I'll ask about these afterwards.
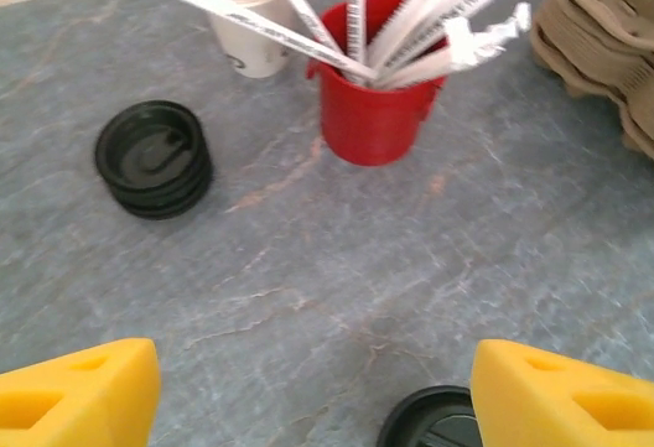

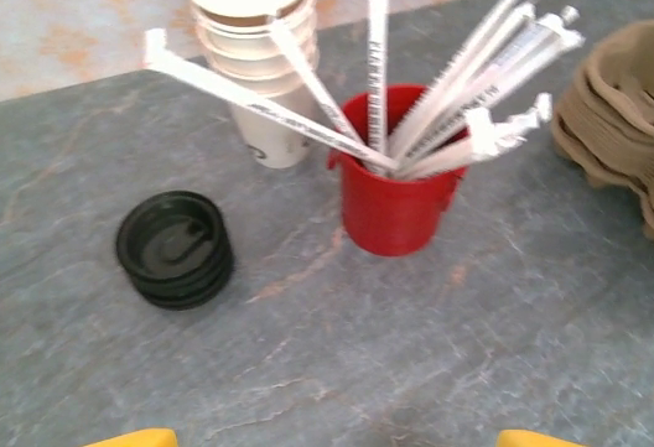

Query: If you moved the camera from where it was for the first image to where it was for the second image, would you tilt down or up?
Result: up
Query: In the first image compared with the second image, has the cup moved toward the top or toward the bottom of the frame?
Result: toward the top
